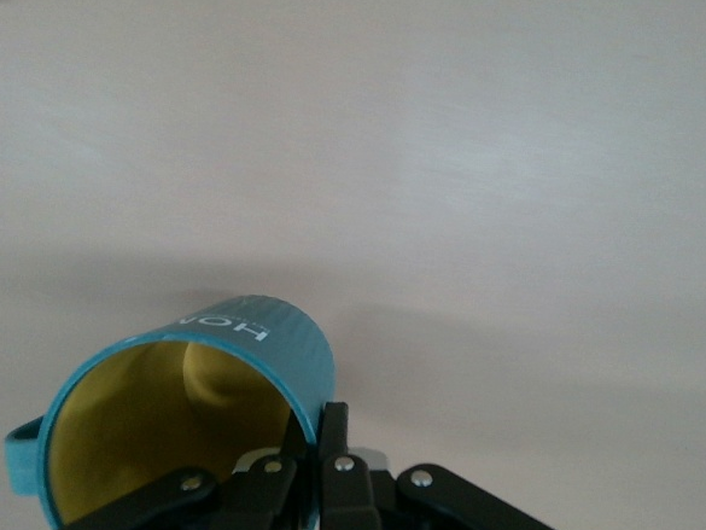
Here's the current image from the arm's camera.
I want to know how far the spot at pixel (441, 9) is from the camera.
0.284 m
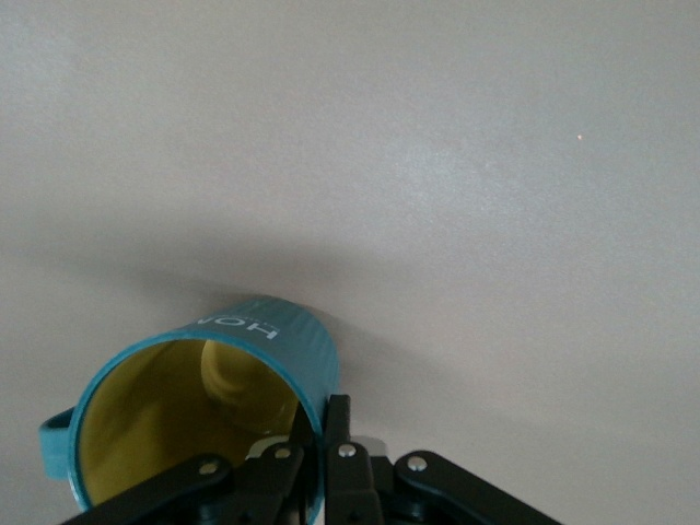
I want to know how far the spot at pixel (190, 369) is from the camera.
0.203 m
